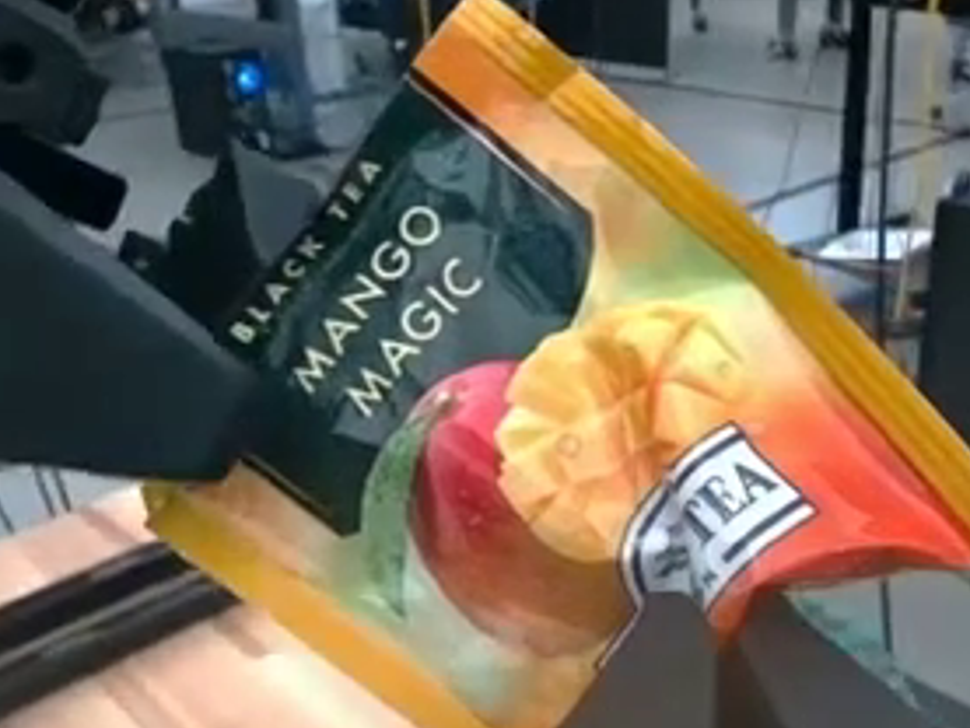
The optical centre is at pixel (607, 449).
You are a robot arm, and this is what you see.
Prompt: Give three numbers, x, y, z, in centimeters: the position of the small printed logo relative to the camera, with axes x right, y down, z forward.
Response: 1.2, 0.5, 10.5

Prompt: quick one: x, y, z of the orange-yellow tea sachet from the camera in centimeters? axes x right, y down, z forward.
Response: 0.0, -0.3, 11.0

